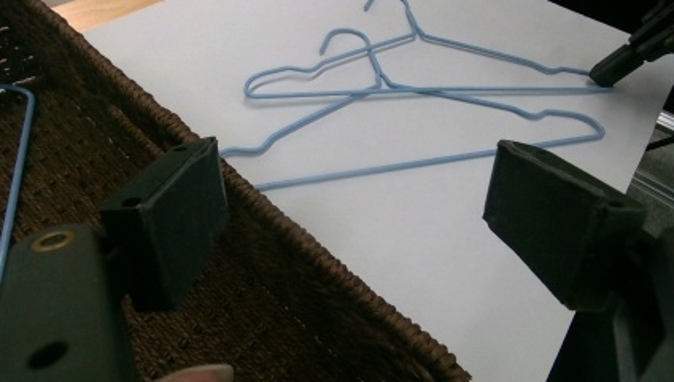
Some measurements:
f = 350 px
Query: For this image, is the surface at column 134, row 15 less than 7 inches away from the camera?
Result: No.
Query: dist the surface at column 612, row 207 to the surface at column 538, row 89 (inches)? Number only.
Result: 14.2
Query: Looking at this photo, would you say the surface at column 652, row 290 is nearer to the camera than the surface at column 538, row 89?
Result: Yes.
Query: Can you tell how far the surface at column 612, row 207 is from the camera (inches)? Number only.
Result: 2.7
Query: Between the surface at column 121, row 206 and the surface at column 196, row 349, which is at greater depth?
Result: surface at column 196, row 349
